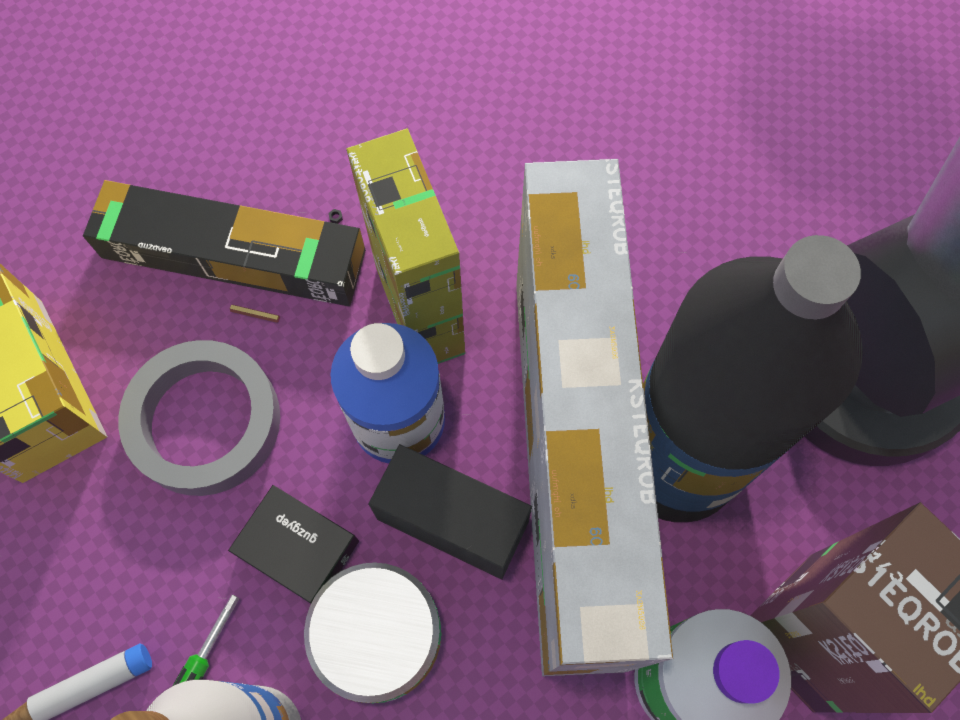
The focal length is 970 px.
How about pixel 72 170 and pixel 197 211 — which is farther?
pixel 72 170

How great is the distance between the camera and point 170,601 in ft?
2.120

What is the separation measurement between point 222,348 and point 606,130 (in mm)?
341

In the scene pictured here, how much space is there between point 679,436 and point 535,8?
1.486ft

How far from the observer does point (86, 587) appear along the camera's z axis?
650 millimetres

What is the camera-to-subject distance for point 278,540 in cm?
63.3

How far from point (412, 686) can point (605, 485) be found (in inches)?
7.93

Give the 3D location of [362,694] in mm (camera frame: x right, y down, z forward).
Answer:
(-72, 204, 592)

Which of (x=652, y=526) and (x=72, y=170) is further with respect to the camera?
(x=72, y=170)

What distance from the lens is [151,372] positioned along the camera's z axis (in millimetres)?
676

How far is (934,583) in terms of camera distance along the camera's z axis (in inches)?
18.61

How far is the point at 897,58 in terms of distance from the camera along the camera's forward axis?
78.9 cm

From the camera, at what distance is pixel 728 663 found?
48.2 centimetres

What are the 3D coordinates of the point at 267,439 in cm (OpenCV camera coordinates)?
(-14.5, 5.4, 66.3)

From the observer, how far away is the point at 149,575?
652 mm

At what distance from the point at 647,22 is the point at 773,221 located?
8.02 inches

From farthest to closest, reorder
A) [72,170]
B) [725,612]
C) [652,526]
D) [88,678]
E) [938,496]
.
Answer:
1. [72,170]
2. [938,496]
3. [88,678]
4. [725,612]
5. [652,526]
